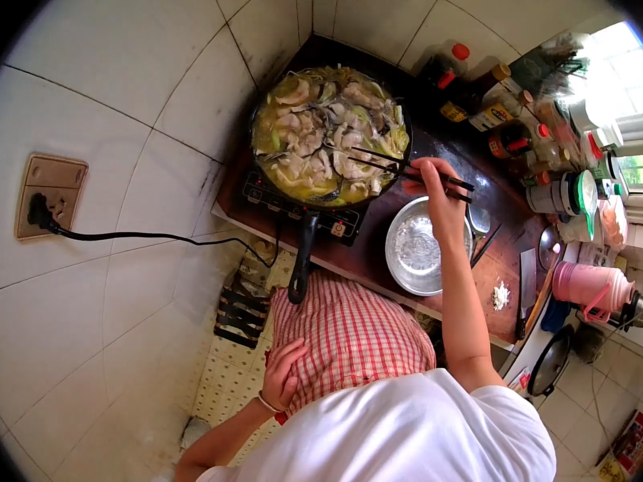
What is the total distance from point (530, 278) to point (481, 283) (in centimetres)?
22.1

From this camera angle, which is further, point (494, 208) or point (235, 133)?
point (494, 208)

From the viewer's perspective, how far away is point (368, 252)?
59.8cm

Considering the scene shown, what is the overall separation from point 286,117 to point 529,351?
114.5 cm

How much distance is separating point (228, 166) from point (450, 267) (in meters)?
0.543

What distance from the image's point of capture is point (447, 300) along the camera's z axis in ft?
1.081

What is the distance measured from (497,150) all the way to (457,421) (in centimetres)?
66.9

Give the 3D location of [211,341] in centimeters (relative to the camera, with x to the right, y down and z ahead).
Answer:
(-68.9, 61.2, 133.4)

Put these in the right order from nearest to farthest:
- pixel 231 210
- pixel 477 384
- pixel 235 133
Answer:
1. pixel 477 384
2. pixel 235 133
3. pixel 231 210

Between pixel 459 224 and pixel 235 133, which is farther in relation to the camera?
pixel 235 133

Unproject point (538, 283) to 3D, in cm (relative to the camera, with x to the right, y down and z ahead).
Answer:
(77.9, 14.0, 62.0)

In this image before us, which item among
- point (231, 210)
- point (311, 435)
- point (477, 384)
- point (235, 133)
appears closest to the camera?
point (311, 435)

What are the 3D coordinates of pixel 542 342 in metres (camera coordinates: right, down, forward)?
(0.919, 0.408, 0.642)

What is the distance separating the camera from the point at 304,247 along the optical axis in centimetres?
43.0

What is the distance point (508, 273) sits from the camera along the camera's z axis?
2.005 ft

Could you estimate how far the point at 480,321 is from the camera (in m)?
0.309

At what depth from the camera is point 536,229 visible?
59.5 cm

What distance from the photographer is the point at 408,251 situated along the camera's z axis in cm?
59.9

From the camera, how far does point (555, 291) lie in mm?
597

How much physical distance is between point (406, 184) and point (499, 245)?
0.491 metres

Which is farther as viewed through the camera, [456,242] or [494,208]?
[494,208]

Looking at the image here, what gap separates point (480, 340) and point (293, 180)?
1.401 ft

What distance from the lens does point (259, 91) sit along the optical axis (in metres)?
0.505
